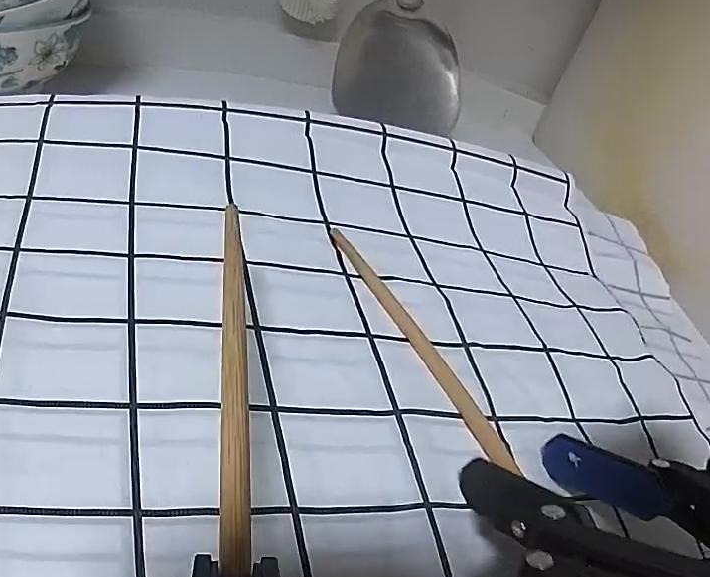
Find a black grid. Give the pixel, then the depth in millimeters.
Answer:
(37, 374), 177 millimeters

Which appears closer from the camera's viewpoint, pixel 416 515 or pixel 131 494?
pixel 131 494

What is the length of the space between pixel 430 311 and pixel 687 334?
0.761 ft

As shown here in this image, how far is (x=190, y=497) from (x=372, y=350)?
0.333ft

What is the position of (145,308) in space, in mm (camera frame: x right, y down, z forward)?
(-77, 6, 216)

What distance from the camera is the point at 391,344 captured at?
0.25m

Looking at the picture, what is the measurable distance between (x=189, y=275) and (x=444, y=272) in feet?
0.43

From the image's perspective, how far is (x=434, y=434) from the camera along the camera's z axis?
220 mm

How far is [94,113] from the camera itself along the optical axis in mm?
290

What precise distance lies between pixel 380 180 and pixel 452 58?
0.434ft

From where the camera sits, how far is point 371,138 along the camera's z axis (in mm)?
356

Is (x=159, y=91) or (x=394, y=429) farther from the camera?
(x=159, y=91)

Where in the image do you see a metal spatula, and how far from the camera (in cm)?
(399,57), 37.9 cm

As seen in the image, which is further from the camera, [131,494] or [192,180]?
[192,180]

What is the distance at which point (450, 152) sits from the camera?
37.5cm

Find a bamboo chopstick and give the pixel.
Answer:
(232, 394)

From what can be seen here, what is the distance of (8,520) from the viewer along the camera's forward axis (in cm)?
13.6

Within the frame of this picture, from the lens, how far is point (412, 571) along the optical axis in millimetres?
171

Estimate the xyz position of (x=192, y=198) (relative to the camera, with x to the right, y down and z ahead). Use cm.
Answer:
(-7.5, -4.4, 28.1)

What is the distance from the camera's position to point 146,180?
0.28 m
